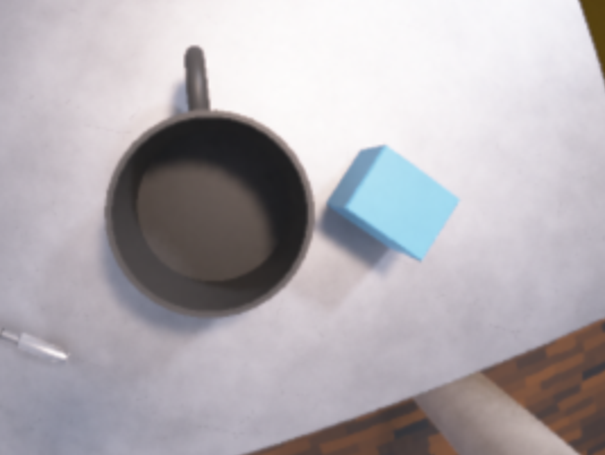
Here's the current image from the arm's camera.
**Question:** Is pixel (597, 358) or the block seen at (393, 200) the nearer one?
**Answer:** block seen at (393, 200)

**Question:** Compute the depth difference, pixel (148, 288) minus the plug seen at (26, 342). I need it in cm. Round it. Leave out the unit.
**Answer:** -6

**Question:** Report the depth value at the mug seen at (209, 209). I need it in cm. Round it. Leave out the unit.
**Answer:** 31

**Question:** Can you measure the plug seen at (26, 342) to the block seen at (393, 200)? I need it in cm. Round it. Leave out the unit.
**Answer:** 22

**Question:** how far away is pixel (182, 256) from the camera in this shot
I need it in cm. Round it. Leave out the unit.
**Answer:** 31

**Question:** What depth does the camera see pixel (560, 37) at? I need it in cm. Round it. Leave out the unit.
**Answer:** 34

